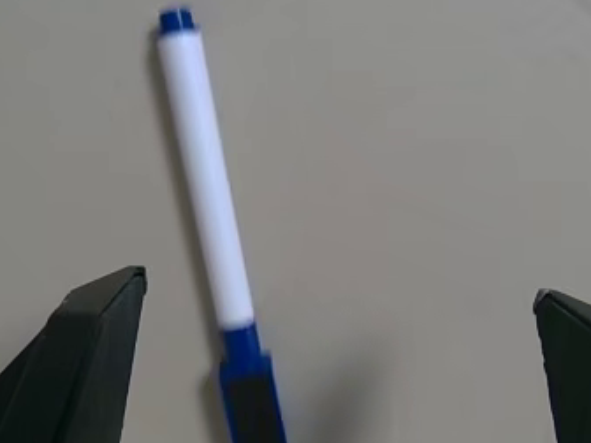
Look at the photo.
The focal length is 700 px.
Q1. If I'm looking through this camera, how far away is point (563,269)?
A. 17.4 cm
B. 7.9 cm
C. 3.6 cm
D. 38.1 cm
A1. A. 17.4 cm

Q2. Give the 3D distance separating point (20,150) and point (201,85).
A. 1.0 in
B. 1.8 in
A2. B. 1.8 in

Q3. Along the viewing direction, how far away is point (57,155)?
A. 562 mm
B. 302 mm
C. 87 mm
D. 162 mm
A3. D. 162 mm

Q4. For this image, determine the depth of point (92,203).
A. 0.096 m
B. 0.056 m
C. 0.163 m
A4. C. 0.163 m

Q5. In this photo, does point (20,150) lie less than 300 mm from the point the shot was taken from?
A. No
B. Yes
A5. B. Yes

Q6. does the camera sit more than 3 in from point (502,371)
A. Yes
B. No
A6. A. Yes

